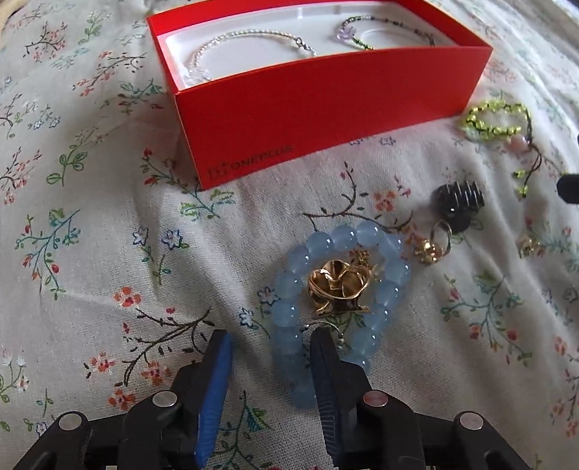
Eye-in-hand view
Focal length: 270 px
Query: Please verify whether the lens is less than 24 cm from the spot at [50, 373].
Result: Yes
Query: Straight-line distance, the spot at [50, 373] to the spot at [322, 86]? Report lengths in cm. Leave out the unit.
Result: 17.3
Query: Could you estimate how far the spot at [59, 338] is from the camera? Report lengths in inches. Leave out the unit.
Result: 4.2
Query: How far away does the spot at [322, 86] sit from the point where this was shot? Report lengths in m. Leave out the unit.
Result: 0.122
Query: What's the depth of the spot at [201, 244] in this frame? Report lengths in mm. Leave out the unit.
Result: 130
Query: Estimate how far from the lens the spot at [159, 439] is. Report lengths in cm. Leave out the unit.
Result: 5.9
